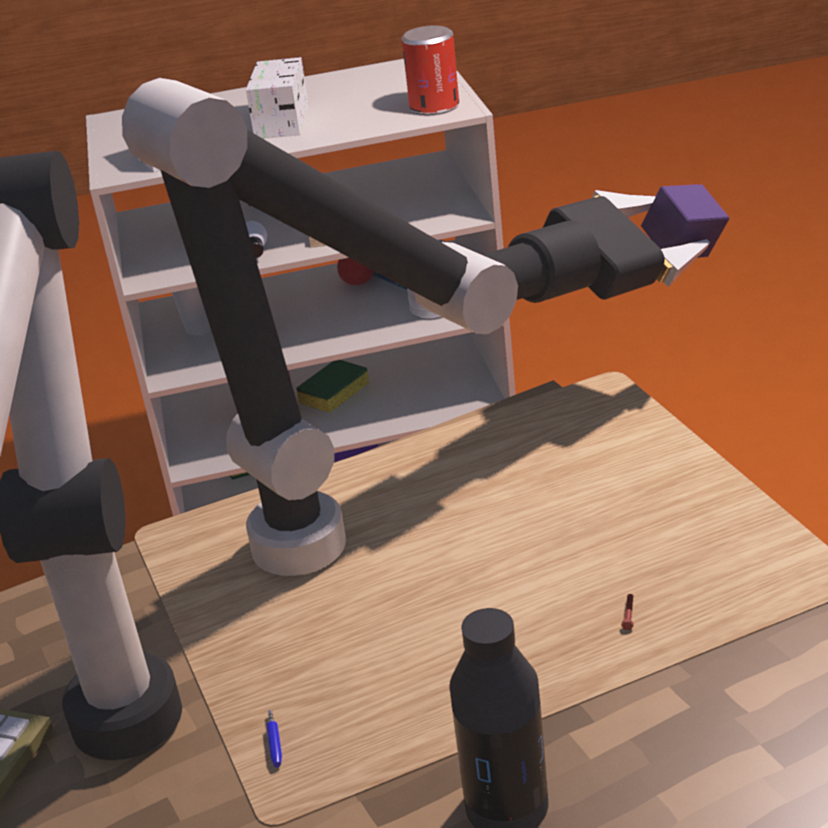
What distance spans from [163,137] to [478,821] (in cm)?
46.6

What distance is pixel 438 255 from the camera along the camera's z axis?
1.047 meters

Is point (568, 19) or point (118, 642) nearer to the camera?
point (118, 642)

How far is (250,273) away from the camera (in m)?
0.947

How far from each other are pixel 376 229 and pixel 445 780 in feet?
1.274

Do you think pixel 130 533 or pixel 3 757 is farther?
pixel 130 533

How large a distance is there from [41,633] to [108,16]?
3154 millimetres

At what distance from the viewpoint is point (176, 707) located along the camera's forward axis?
3.102 ft

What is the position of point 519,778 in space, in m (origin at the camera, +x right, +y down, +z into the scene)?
(0.062, 0.216, 0.815)

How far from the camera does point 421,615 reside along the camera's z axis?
101.9 cm

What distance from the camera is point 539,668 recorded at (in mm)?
959

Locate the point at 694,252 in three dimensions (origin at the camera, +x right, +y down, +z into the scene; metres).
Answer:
(0.248, -0.143, 1.221)

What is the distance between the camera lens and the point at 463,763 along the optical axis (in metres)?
0.824

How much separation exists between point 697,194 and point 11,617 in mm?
698

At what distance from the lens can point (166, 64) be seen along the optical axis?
397.9 cm

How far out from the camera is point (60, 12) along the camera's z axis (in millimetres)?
3843

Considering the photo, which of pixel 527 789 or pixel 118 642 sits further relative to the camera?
pixel 118 642
